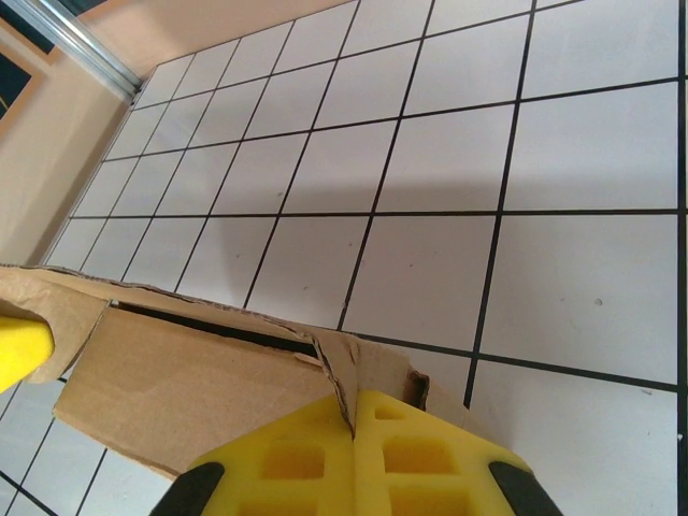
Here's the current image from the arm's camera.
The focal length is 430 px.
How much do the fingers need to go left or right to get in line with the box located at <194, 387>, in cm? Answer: That's 5.3 cm left.
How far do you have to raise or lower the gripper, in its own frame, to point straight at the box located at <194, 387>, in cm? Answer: You'd move 3.0 cm down.
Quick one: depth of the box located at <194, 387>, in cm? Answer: It's roughly 14.4 cm from the lens.
